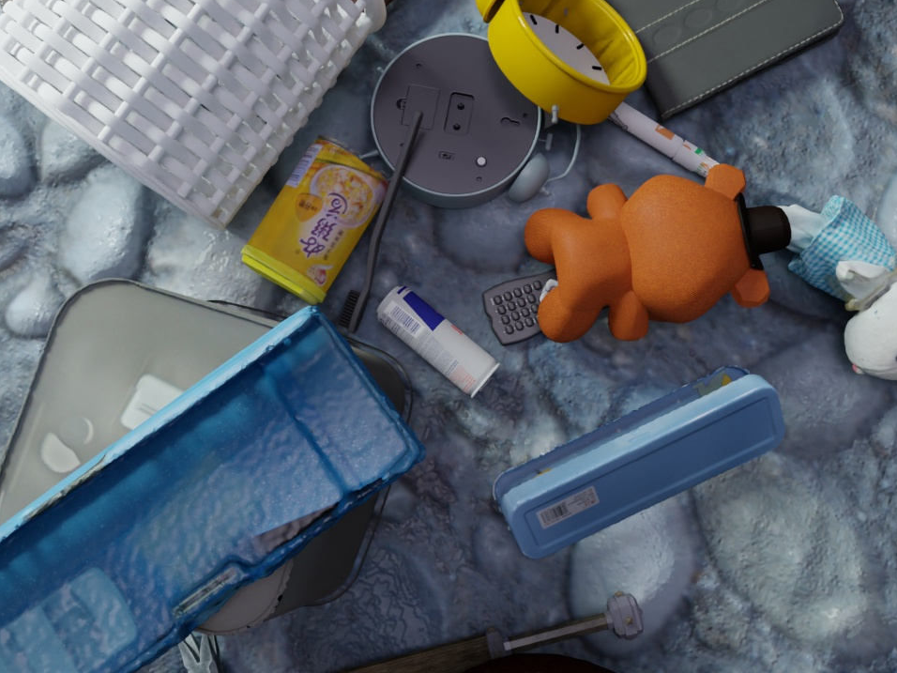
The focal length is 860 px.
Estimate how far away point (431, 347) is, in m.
0.607
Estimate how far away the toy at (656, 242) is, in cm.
59.0
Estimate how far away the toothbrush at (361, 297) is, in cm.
61.4
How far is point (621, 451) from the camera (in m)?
0.586
